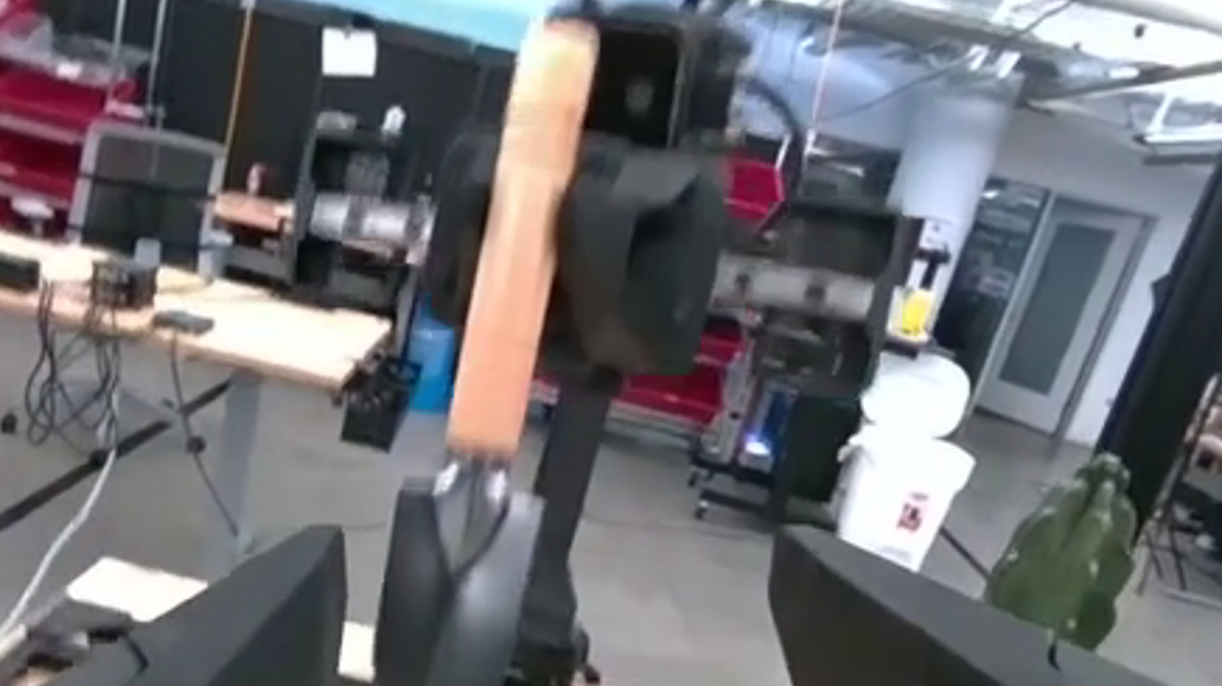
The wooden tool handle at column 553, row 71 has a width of 1.5 cm.
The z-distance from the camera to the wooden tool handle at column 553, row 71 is 19.4 cm.
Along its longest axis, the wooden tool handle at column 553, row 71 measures 9.7 cm.
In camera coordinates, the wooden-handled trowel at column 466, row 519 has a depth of 20.1 cm.
